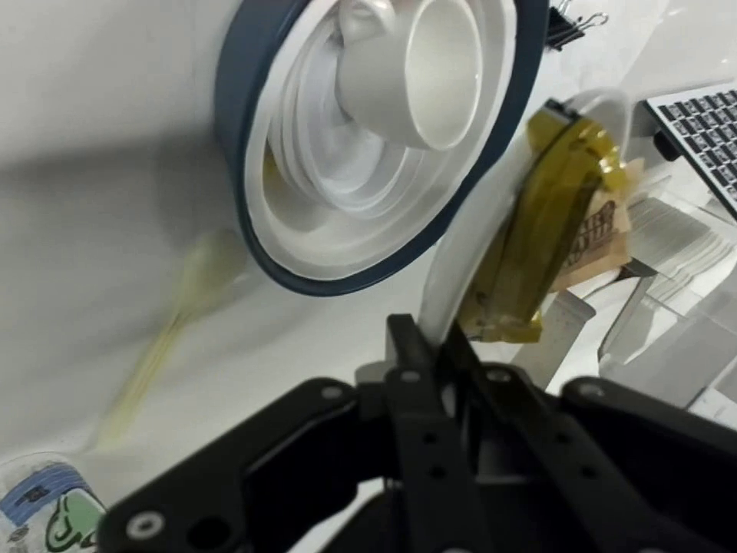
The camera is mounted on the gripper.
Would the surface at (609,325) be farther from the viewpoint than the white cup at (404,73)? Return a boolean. true
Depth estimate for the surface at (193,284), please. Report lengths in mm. 304 millimetres or so.
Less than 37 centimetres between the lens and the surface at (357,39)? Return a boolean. true
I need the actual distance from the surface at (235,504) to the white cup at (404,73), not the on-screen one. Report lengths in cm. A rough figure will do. 18 centimetres
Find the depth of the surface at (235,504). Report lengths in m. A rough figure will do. It's 0.09 metres away.
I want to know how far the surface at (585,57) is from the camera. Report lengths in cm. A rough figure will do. Roughly 46 centimetres.
